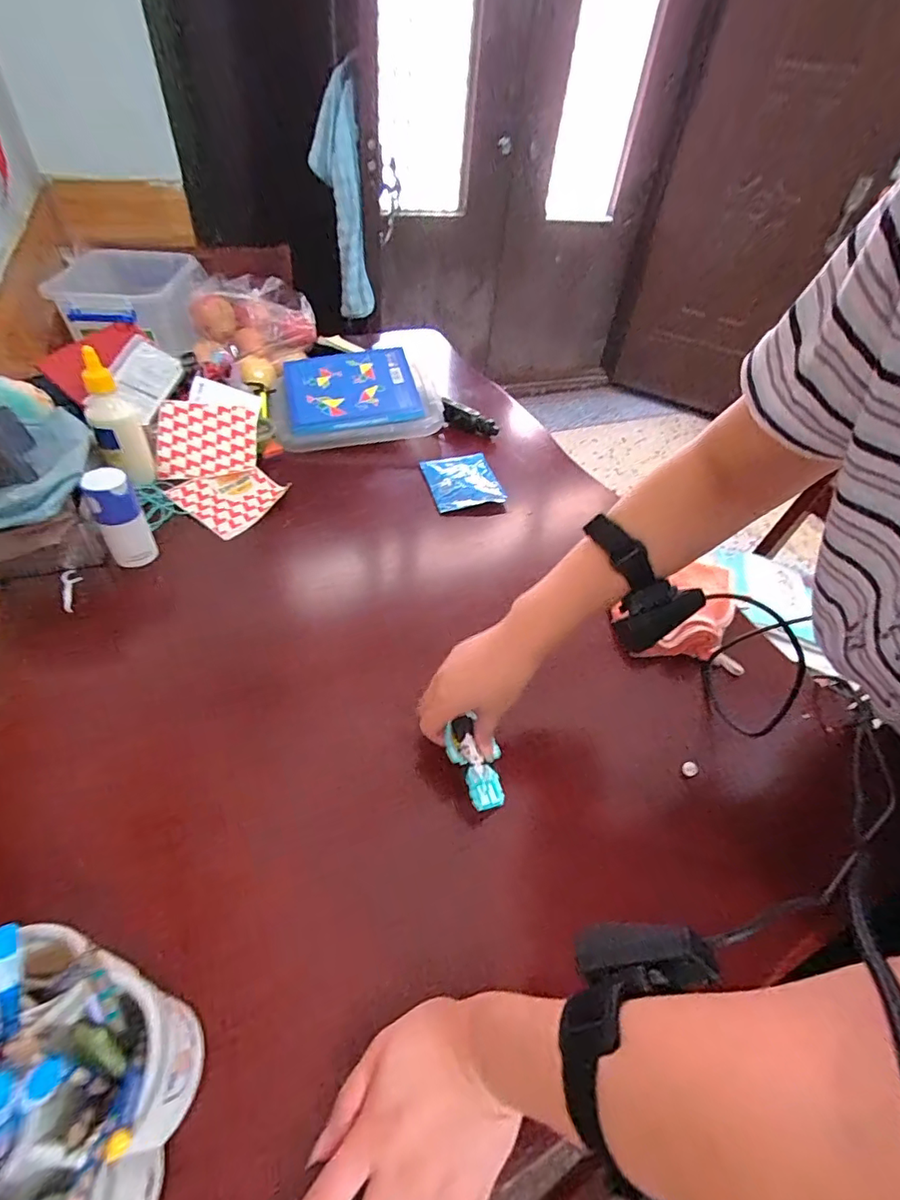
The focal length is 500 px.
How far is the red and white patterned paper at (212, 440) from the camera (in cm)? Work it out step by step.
Edge pixels: (155, 440), (257, 440)
Actual span ≈ 15.5 cm
Apparent span = 257 − 155 = 102 px
Distance = focal length × actual span / apparent span = 500 × 15.5 / 102 = 76.0 cm
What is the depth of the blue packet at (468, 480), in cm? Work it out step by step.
Edge pixels: (428, 489), (497, 478)
Actual span ≈ 11.3 cm
Apparent span = √((497 − 428)² + (489 − 478)²) = 70 px
Distance = focal length × actual span / apparent span = 500 × 11.3 / 70 = 80.7 cm
